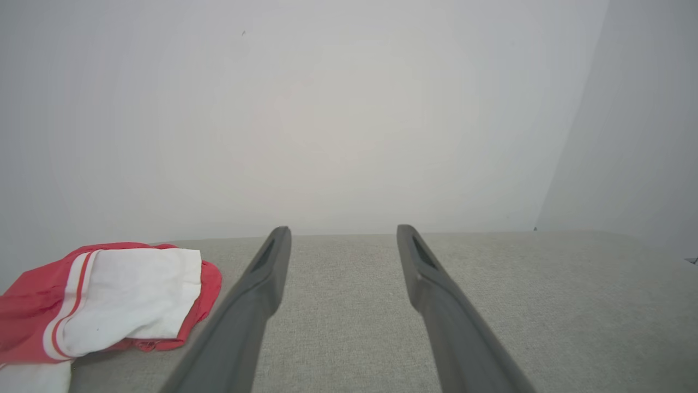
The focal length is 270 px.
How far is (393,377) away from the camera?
0.751ft

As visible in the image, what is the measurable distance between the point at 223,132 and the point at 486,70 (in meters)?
0.56

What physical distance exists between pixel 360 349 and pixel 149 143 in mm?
533

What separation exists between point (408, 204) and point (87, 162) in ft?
2.24

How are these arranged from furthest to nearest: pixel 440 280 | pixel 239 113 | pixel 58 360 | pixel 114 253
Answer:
pixel 239 113 → pixel 114 253 → pixel 58 360 → pixel 440 280

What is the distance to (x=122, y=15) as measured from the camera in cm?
42.9

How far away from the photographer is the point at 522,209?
71.9cm

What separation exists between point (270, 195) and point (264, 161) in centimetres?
7.7

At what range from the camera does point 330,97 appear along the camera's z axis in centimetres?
53.6

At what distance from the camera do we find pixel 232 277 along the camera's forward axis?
0.35m

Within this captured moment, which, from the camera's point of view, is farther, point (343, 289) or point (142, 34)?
point (142, 34)

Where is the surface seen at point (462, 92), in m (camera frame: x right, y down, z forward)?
(0.250, -0.210, 0.579)

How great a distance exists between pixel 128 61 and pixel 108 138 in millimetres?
154

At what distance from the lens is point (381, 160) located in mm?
604

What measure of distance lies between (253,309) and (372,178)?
21.85 inches

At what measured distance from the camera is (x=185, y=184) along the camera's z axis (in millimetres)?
553

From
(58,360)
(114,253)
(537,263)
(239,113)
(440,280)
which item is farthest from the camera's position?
(239,113)

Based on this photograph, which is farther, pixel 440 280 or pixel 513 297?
pixel 513 297

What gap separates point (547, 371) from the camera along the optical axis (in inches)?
9.26

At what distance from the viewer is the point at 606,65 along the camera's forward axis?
60.2 cm

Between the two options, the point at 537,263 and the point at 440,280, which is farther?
the point at 537,263

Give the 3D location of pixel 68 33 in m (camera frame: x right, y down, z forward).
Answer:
(-0.477, -0.267, 0.426)

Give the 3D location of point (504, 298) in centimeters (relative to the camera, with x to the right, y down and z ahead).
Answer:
(18.8, 13.2, 31.7)
